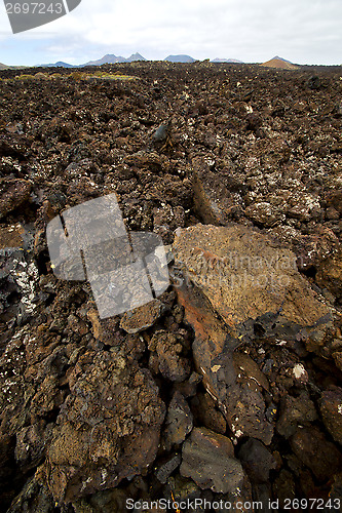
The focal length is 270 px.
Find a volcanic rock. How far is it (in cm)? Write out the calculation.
Location: (249, 278)
Endpoints: (177, 235), (325, 323)
Size in pixels = sqrt((325 - 177)**2 + (323 - 235)**2) = 172 px
Physical size ~ 61.2 cm
Depth = focal length * physical size / size in pixels = 270 * 61.2 / 172 = 96.1 cm
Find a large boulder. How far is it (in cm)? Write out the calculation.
Location: (240, 313)
Endpoints: (232, 227), (257, 438)
Size in pixels = sqrt((257 - 232)**2 + (438 - 227)**2) = 212 px
Physical size ~ 75.9 cm
Depth = focal length * physical size / size in pixels = 270 * 75.9 / 212 = 96.7 cm
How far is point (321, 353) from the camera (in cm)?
94.6
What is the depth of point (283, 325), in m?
0.924
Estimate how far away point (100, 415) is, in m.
0.888
